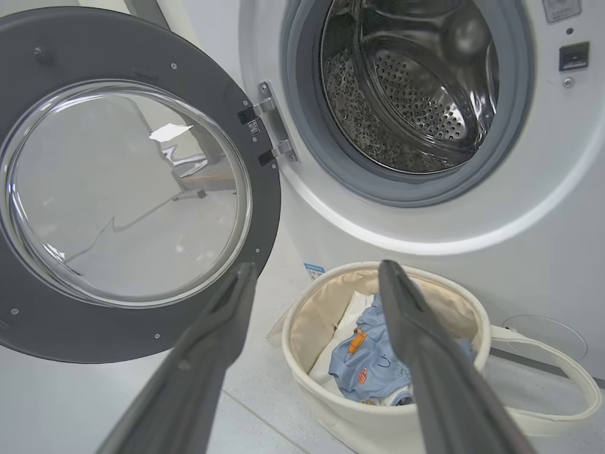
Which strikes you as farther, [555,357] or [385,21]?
[385,21]

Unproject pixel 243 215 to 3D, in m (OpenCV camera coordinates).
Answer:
(-0.092, -0.018, 0.495)

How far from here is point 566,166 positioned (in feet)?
0.95

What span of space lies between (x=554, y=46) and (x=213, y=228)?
0.45m

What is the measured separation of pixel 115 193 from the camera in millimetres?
388

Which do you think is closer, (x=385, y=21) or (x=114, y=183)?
(x=114, y=183)

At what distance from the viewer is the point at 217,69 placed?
437 millimetres

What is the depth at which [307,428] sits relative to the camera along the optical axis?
53.2cm

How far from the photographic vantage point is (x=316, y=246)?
2.103ft

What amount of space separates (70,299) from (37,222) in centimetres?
9.3

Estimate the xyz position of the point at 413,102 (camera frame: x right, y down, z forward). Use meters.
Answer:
(0.238, -0.268, 0.654)

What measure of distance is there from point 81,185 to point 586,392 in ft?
1.91

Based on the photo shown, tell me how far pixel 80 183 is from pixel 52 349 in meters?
0.19

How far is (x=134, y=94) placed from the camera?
0.37m

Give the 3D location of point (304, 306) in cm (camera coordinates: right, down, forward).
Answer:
(0.4, 13.1, 51.5)

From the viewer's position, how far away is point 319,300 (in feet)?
1.76

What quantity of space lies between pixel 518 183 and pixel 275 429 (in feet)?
1.79

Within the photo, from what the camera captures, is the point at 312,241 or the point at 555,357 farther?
the point at 312,241

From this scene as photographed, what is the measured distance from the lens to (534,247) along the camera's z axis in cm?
34.5

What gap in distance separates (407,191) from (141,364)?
0.80 meters

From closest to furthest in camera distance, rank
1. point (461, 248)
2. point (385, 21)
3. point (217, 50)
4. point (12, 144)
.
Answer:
point (12, 144) < point (461, 248) < point (217, 50) < point (385, 21)

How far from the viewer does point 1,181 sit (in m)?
0.31

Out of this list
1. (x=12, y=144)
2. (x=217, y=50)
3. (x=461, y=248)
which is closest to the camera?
(x=12, y=144)
